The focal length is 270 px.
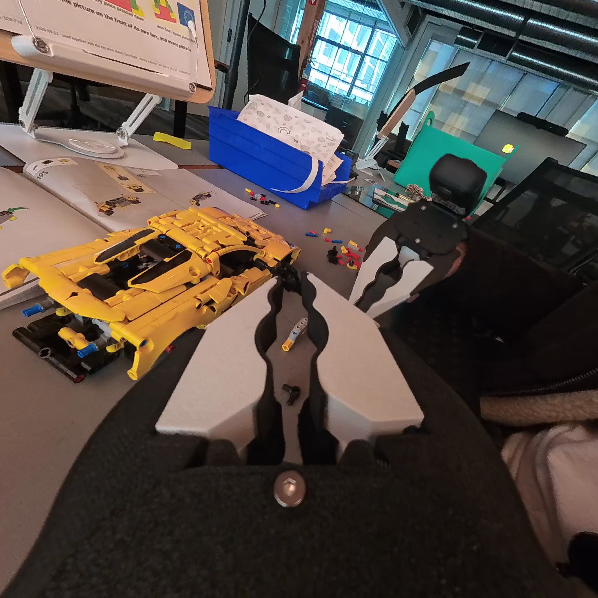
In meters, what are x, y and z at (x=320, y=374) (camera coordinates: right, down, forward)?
(0.006, 0.022, 0.078)

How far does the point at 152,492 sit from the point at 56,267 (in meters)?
0.19

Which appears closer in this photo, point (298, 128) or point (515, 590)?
point (515, 590)

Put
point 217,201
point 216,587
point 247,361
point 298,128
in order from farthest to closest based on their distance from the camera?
point 298,128
point 217,201
point 247,361
point 216,587

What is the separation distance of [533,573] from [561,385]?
29.7cm

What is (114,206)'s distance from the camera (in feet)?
1.02

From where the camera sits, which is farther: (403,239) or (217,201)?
(217,201)

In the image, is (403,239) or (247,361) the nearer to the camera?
(247,361)

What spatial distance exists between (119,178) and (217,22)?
16.627ft

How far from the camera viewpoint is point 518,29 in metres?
4.18

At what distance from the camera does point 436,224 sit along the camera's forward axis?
306mm

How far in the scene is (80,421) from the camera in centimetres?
15.8

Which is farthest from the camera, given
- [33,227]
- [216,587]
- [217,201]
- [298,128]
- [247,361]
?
[298,128]

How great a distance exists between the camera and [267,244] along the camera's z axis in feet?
1.02

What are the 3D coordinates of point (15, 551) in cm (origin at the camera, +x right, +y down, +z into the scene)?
(-12.3, 10.9, 11.4)

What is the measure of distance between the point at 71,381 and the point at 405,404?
0.20 metres

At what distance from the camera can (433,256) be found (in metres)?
0.30

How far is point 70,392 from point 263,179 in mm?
529

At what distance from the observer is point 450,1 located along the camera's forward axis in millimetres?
4376

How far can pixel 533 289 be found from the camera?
1.172 ft

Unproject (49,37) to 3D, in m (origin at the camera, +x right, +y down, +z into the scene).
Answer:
(-0.263, -0.276, 0.283)

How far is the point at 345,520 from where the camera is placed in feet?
0.15

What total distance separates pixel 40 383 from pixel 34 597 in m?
0.17
